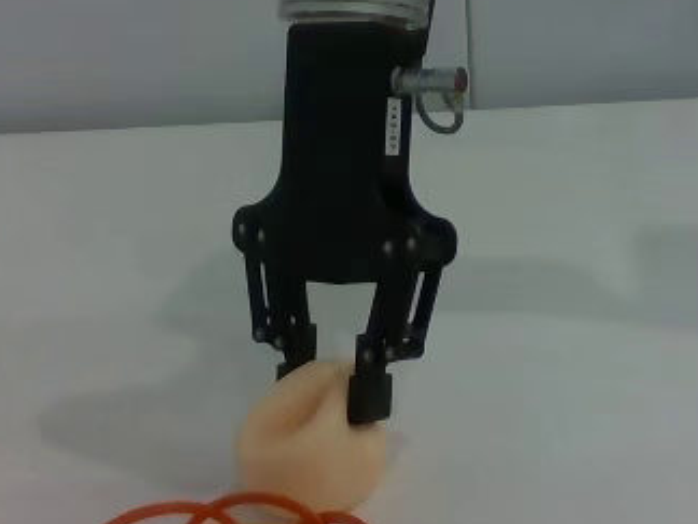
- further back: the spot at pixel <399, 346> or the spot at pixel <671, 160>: spot at pixel <671, 160>
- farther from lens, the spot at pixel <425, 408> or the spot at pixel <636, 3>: spot at pixel <636, 3>
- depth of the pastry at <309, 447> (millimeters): 467
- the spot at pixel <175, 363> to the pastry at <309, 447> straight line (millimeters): 147
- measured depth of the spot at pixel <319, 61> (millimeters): 449
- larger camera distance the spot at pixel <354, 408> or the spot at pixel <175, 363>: spot at pixel <175, 363>
